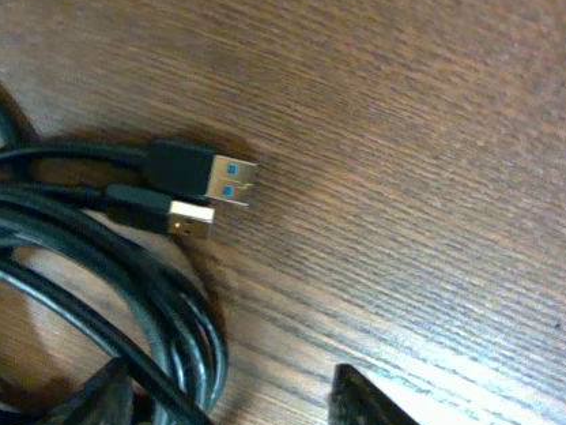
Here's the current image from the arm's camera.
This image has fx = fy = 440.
**Question:** If a robot asked for the leftmost of the coil at column 7, row 279 and the blue-tipped USB plug at column 210, row 176 picked the coil at column 7, row 279, did it make a mistake?
A. yes
B. no
**Answer:** B

**Question:** Which way should I push the coil at column 7, row 279 to get it closer to the gold-tipped plug at column 191, row 218: left or right, from the camera's view?
A. right
B. left
**Answer:** A

**Question:** Suppose the image is cut in two down the middle and only the right piece is saved. Is the gold-tipped plug at column 191, row 218 in the saved piece?
A. no
B. yes
**Answer:** A

